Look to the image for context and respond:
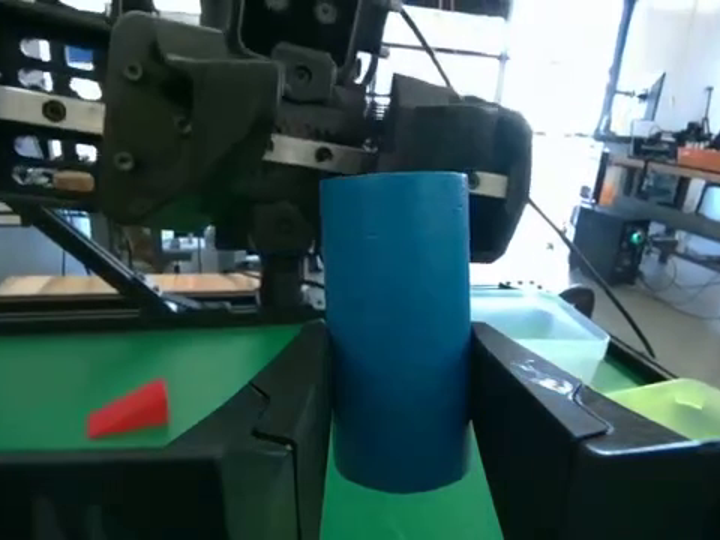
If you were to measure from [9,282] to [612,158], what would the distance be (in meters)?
3.958

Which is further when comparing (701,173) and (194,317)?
(701,173)

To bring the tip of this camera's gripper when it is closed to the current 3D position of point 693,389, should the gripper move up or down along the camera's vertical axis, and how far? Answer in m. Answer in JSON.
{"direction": "down", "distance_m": 0.077}

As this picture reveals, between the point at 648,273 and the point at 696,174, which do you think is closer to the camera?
the point at 696,174

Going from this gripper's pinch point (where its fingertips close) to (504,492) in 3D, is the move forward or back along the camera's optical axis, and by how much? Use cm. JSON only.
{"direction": "back", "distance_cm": 2.7}

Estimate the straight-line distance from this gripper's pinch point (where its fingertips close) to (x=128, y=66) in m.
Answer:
0.105

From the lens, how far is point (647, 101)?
144.97 inches

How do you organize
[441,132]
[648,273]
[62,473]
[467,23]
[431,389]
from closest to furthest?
[62,473], [431,389], [441,132], [648,273], [467,23]

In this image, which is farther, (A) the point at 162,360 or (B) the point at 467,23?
(B) the point at 467,23

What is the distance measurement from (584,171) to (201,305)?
4.069m

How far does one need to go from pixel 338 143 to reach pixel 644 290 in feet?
12.449

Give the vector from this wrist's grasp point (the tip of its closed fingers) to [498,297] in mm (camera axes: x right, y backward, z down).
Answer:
(147, -447, 14)

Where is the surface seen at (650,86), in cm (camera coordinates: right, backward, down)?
(222.9, -368.5, -141.1)

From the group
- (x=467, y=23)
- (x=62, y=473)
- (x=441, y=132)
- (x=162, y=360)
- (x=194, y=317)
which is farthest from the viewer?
(x=467, y=23)

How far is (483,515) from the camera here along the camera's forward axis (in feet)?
1.072

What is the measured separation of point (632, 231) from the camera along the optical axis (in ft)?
10.967

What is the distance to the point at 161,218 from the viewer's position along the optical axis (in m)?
0.139

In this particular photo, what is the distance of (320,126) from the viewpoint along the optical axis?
0.172 metres

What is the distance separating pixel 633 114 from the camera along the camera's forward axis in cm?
375.9

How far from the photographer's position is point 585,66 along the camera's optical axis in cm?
396.2

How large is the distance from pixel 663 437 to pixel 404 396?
0.043m

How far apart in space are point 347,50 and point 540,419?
160mm

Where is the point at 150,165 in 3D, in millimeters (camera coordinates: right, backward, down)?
(-59, -136, -29)

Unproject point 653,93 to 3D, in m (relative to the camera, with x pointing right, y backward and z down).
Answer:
(2.228, -3.646, -1.339)

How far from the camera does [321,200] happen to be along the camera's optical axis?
0.314 ft

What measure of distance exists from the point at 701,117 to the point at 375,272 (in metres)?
4.365

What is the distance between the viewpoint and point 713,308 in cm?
302.4
